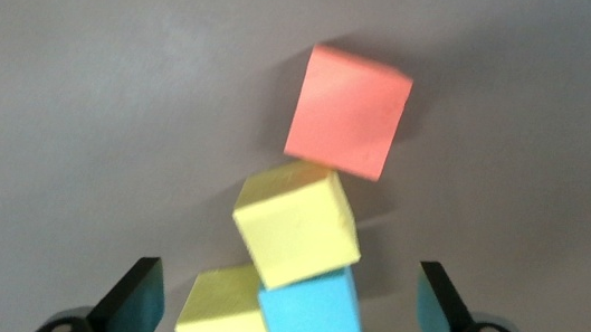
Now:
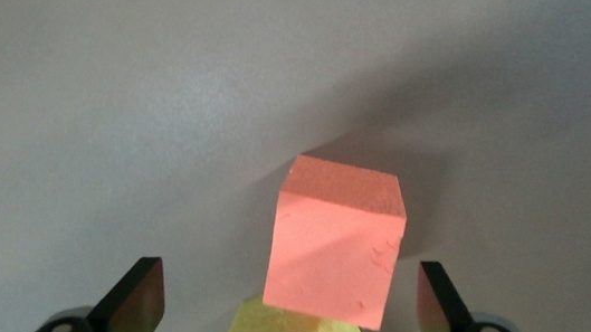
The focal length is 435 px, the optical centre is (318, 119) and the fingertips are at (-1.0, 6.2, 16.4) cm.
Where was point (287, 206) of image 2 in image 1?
[316, 64]
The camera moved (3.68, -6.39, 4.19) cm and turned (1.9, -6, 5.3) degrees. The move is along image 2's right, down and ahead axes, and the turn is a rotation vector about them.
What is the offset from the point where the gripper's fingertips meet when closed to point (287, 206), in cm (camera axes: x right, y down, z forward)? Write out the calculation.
Same point in image 1: (316, 64)
Lens distortion: small
Corrected for the turn = (316, 64) rotated by (-1.9, 6, -5.3) degrees = (357, 77)
Shift in y = 77 − 206 = -129 px
Pixels from centre = 77 − 119 = -42 px
Depth = (focal length × move down − pixels from centre × move ahead) ÷ shift = (435 × (-6.39) − (-42) × 4.19) ÷ (-129) = (-2779.65 − (-175.98)) ÷ (-129) = -2603.67 ÷ (-129) = 20.2 cm
Right of the camera = (x − centre x) × depth ÷ focal length = (287 − 318) × 20.2 ÷ 435 = -1.4 cm
Down from the camera = (y − centre y) × depth ÷ focal length = (206 − 119) × 20.2 ÷ 435 = 4.0 cm
From the fingertips = (right, down, depth) − fingertips = (-1.4, 4.0, 20.2) − (-1.0, 6.2, 16.4) = (-0.4, -2.2, 3.8) cm
Between the fingers? no
